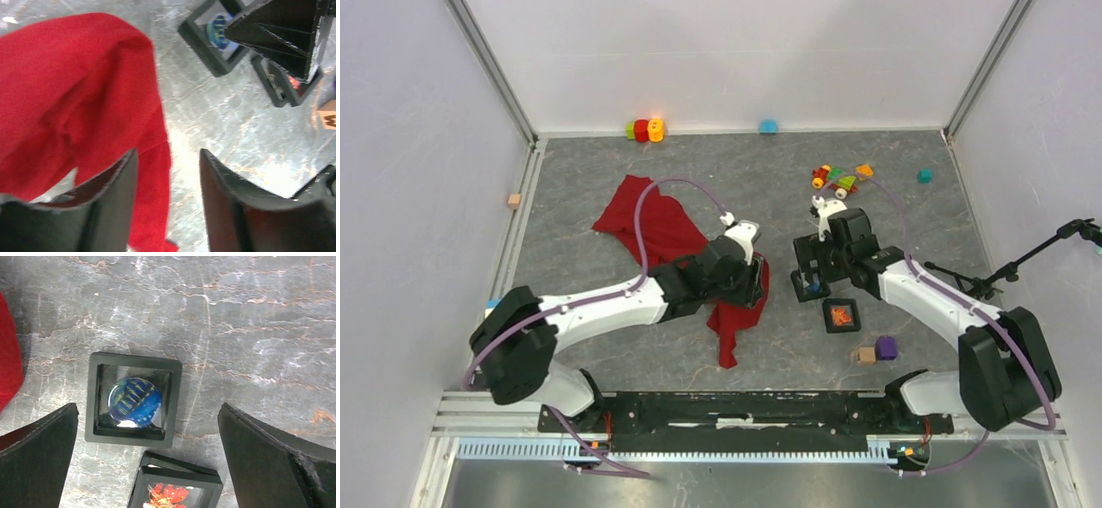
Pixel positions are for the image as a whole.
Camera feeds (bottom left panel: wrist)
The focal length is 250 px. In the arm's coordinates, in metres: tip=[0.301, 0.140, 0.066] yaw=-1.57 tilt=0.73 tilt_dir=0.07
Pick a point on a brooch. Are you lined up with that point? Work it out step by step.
Brooch: at (133, 400)
Where the gripper would land if it went straight down: (151, 391)
Error right in the image ≈ -0.014 m
Error up in the image ≈ -0.006 m
Image right, in the arm's axes = (cos(yaw), sin(yaw)) = (cos(-1.57), sin(-1.57)) = (0.001, -1.000)
Image up, in the arm's axes = (-sin(yaw), cos(yaw)) = (1.000, 0.001)
Move = error right * image right + error up * image up = -0.014 * (0.001, -1.000) + (-0.006) * (1.000, 0.001) = (-0.006, 0.014) m
Target = tip + move = (0.301, 0.140) + (-0.006, 0.014) = (0.295, 0.154) m
Distance to move = sqrt((-0.006)^2 + 0.014^2) = 0.015 m
Lined up (within 0.02 m)? 0.015 < 0.02, so yes
